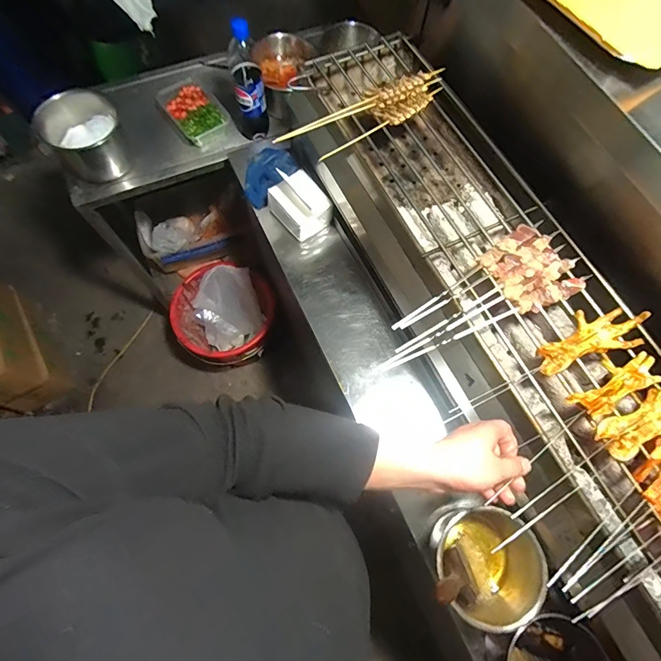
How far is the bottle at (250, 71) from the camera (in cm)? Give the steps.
Edges: (233, 17), (259, 137)
True span ≈ 25.7 cm
Apparent span = sqrt((259 - 233)^2 + (137 - 17)^2) = 123 px
Focal length ≈ 390 px
Depth = focal length * true span / apparent span = 390 * 25.7 / 123 = 81.5 cm
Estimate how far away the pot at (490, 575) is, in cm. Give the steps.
Edges: (492, 506), (492, 633)
True span ≈ 17.7 cm
Apparent span = 633 - 506 = 127 px
Depth = focal length * true span / apparent span = 390 * 17.7 / 127 = 54.4 cm
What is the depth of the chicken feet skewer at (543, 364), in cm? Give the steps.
Edges: (459, 409), (660, 378)
True span ≈ 25.0 cm
Apparent span = sqrt((660 - 459)^2 + (409 - 378)^2) = 203 px
Depth = focal length * true span / apparent span = 390 * 25.0 / 203 = 48.0 cm
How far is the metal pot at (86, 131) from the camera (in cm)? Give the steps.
Edges: (53, 96), (124, 176)
True span ≈ 23.2 cm
Apparent span = sqrt((124 - 53)^2 + (176 - 96)^2) = 107 px
Depth = focal length * true span / apparent span = 390 * 23.2 / 107 = 84.6 cm
